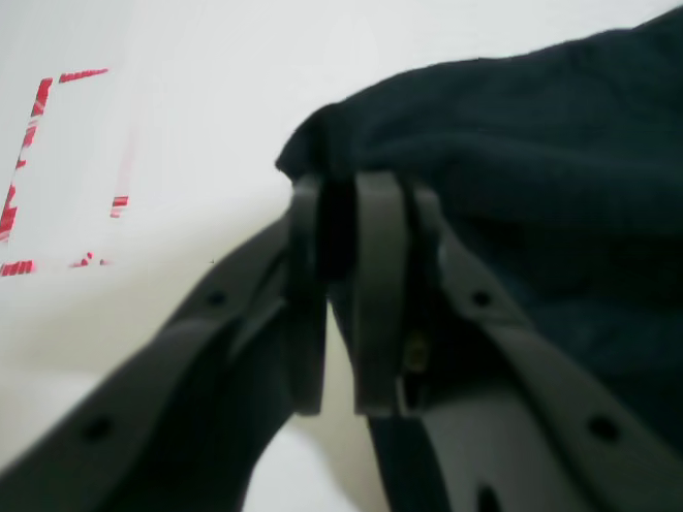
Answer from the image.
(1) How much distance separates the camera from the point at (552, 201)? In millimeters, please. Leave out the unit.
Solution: 229
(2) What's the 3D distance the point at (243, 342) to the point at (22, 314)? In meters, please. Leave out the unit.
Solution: 0.280
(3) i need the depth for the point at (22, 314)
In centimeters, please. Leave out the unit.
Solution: 30.9
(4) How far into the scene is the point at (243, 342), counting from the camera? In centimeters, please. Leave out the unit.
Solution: 8.0
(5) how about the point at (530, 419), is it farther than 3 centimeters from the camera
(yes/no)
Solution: yes
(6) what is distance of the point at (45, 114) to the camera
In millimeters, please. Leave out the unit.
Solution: 385
